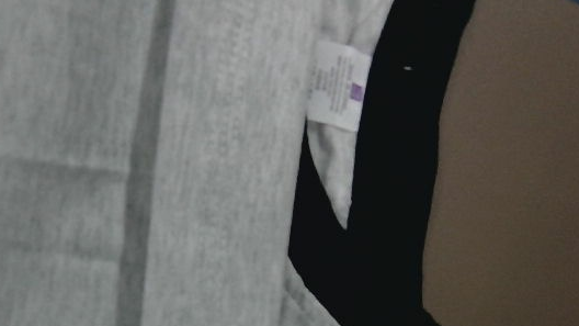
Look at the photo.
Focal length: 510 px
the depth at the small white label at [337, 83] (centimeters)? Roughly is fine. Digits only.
16
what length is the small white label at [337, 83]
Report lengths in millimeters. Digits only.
25
